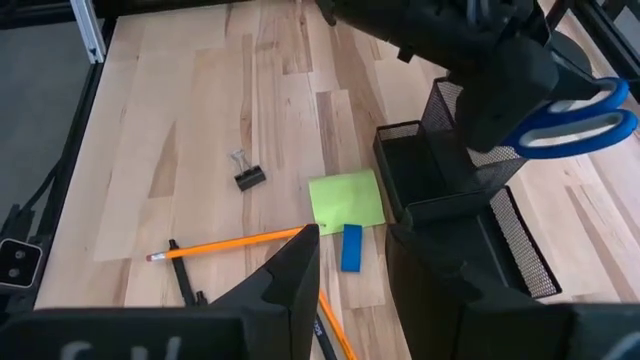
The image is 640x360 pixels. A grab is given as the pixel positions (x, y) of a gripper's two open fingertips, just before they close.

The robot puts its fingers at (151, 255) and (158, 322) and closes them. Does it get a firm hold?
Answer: No

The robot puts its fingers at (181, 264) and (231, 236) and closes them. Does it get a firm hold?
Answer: No

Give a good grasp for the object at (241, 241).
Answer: [[211, 233], [229, 261]]

